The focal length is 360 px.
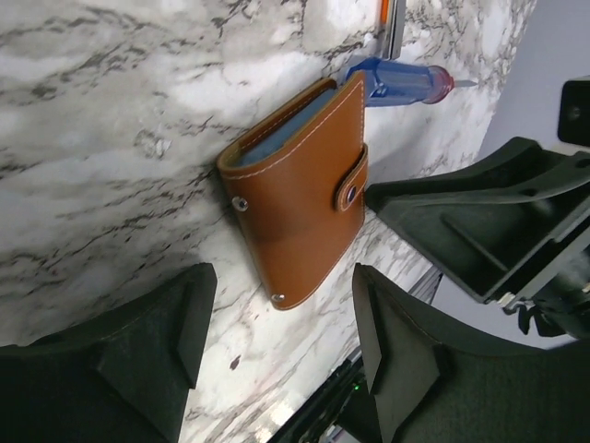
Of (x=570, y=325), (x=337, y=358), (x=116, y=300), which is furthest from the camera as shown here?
(x=337, y=358)

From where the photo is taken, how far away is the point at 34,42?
7.8 cm

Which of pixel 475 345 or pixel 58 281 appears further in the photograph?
pixel 58 281

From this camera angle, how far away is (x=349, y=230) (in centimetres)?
20.7

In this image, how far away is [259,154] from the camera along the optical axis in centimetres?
13.5

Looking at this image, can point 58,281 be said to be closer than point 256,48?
Yes

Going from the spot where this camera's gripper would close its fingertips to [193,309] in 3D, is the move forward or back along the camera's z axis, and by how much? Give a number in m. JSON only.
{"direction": "back", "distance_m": 0.027}

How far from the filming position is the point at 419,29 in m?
0.217

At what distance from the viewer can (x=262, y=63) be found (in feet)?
0.431

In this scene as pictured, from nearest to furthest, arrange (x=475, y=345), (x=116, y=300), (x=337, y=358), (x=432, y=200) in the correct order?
(x=475, y=345) → (x=116, y=300) → (x=432, y=200) → (x=337, y=358)

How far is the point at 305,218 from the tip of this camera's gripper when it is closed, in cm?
2.6

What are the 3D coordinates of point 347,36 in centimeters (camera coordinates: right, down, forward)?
(2.2, -8.6, 16.4)

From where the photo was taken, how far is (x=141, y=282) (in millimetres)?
129

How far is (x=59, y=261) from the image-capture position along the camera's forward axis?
0.336ft

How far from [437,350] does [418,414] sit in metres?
0.016

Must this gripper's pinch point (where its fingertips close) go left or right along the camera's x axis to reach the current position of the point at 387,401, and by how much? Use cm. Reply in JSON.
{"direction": "right", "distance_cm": 3.1}

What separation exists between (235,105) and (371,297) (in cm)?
8.2

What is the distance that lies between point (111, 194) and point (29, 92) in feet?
0.109

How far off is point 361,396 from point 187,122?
0.395 m

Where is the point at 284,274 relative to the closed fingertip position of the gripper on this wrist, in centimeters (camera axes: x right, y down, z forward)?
(0.0, 0.5, 2.7)

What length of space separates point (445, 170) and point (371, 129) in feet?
0.719

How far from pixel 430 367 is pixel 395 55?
0.566ft

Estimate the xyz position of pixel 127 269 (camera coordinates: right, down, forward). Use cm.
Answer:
(-5.8, 1.5, 12.2)

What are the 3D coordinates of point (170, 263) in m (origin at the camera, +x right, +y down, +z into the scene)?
(-0.048, 0.014, 0.136)

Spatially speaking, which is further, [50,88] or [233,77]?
[233,77]

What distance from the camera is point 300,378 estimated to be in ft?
1.012

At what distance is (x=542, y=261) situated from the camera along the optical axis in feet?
0.675
